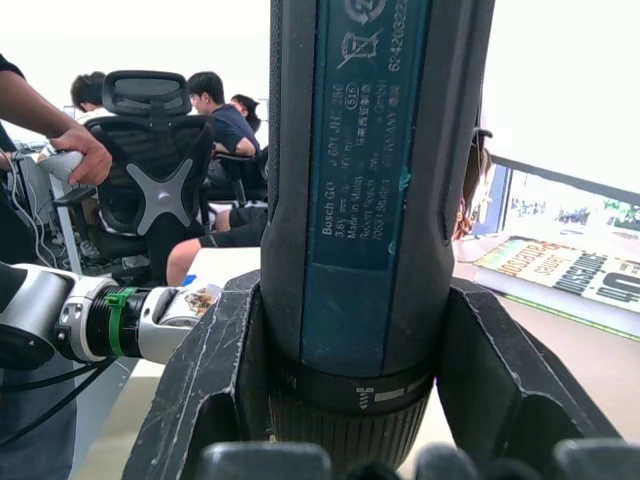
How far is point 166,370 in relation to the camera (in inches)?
2.43

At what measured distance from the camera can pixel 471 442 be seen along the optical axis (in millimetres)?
68

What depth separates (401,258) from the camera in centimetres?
6.4

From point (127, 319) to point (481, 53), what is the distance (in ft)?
0.985

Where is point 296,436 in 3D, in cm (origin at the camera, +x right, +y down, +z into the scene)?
(-0.5, 4.2, 8.4)

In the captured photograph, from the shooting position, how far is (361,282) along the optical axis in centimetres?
6.6

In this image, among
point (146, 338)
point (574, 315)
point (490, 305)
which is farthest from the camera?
point (574, 315)

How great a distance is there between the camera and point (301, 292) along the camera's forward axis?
6.9cm

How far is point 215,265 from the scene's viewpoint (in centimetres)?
61.4

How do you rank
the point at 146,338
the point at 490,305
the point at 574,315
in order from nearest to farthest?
the point at 490,305
the point at 146,338
the point at 574,315

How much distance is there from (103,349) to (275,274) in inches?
11.29

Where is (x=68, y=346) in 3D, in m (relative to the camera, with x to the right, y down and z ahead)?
(-0.192, 0.082, 0.296)

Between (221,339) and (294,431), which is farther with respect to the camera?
(294,431)

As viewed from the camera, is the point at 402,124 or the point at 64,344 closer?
the point at 402,124

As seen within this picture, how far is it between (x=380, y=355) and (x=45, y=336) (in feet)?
1.018

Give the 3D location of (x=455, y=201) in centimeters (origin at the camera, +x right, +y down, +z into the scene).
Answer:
(2.3, -0.6, 6.6)

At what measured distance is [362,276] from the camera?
0.214 feet

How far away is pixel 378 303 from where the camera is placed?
6.7 centimetres

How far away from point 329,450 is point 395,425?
0.014m

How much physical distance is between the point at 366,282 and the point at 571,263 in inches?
22.75

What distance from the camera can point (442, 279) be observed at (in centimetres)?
7.0

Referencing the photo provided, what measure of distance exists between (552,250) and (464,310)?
59.4cm

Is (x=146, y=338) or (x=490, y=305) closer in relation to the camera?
(x=490, y=305)
